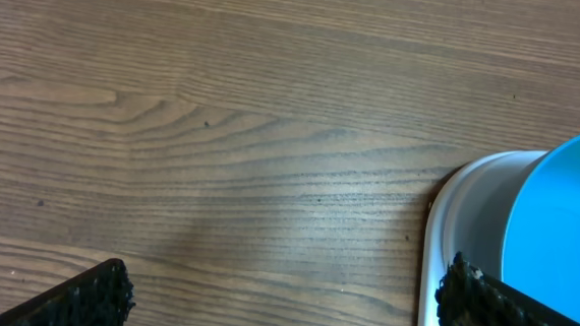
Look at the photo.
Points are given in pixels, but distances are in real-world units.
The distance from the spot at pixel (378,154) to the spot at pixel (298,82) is 3 inches.
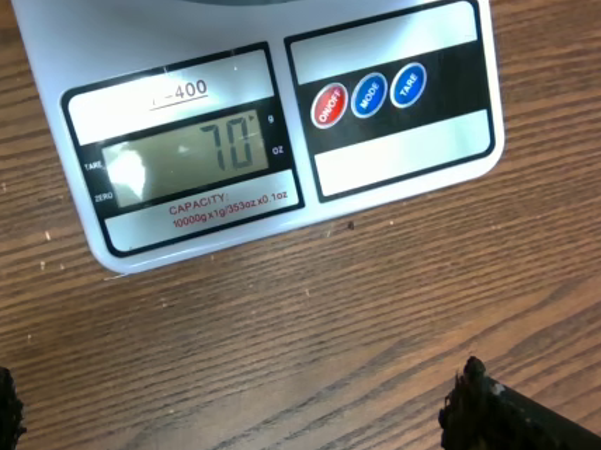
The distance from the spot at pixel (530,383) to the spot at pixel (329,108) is 6 inches.
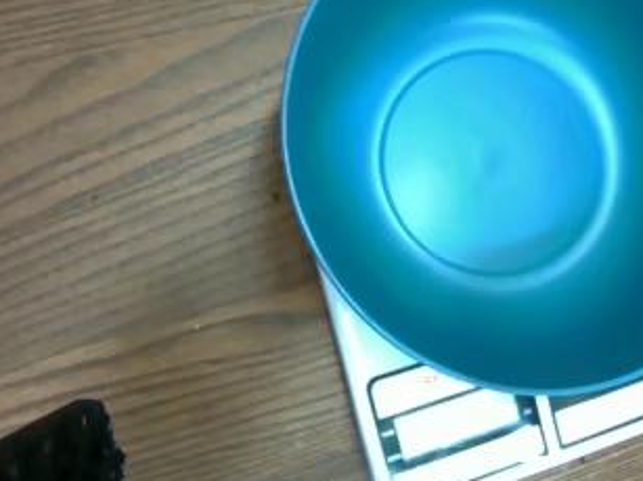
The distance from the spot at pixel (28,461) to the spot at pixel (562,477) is 11 inches.
